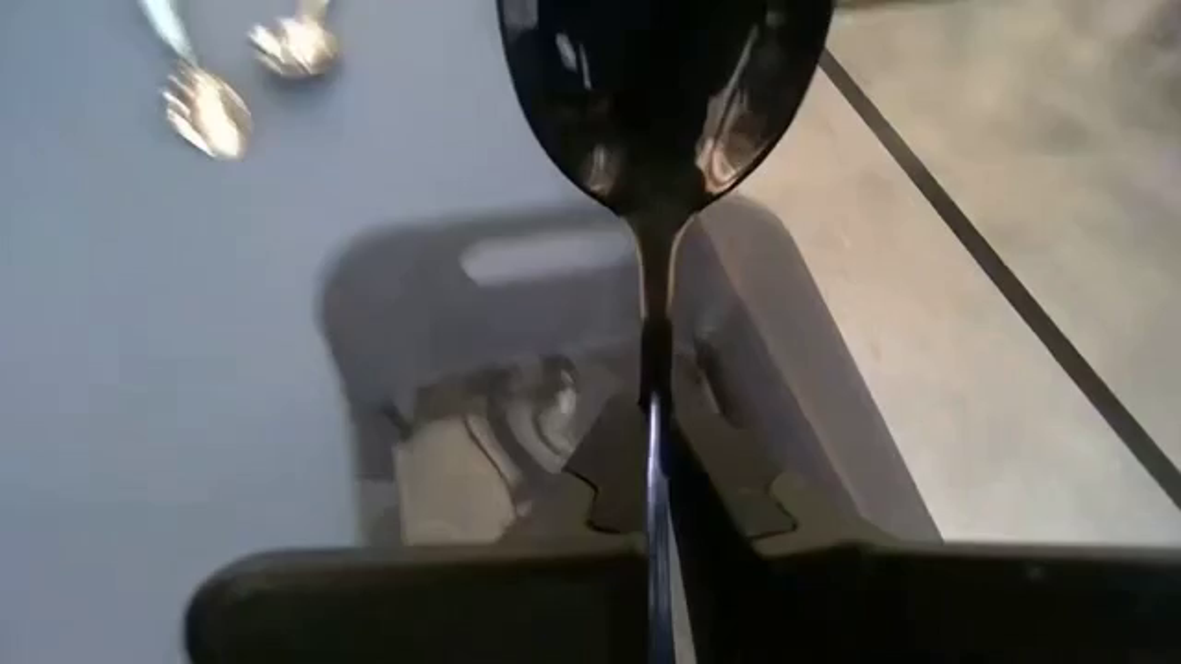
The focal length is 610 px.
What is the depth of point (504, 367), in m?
0.237
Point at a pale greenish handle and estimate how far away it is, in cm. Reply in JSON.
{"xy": [178, 37], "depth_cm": 29.4}
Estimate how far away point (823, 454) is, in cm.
19.4
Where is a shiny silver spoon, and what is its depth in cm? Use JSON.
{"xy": [298, 48], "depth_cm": 29.6}
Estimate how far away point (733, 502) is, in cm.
6.7
